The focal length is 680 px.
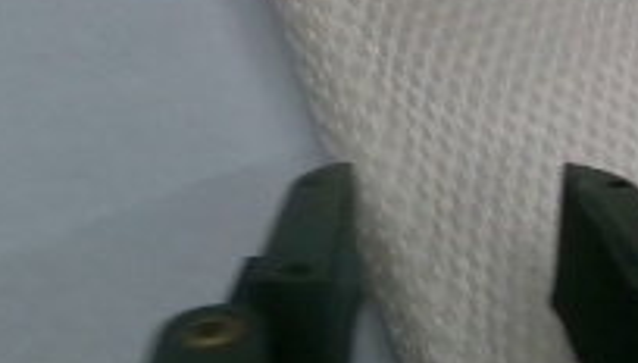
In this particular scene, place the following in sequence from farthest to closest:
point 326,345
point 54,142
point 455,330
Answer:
point 54,142, point 455,330, point 326,345

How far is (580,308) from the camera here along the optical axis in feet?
0.27

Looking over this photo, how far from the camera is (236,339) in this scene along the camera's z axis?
0.222 ft

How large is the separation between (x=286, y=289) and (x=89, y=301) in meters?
0.05

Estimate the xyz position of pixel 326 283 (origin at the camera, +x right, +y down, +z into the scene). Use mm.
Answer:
(1, 11, 72)

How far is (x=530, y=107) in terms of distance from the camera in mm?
120

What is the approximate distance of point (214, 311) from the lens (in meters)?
0.07

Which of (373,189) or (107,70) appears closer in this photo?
(373,189)

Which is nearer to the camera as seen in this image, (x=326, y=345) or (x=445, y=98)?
(x=326, y=345)

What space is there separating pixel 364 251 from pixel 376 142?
0.057 ft

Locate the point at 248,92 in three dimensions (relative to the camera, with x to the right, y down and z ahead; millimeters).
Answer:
(-12, -16, 125)

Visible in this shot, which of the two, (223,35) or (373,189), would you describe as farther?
(223,35)

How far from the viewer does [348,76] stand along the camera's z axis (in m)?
0.11

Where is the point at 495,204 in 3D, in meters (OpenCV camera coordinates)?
(0.029, 0.004, 0.107)

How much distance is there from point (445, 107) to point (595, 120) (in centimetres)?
3.2

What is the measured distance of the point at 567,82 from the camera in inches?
4.95

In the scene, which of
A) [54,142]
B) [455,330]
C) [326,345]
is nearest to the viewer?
[326,345]

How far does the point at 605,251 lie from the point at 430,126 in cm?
4.1

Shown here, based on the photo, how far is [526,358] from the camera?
96mm

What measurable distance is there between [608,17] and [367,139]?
6.8cm

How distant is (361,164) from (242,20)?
0.132ft

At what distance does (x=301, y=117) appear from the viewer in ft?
0.37

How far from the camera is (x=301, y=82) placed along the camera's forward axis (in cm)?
11.3
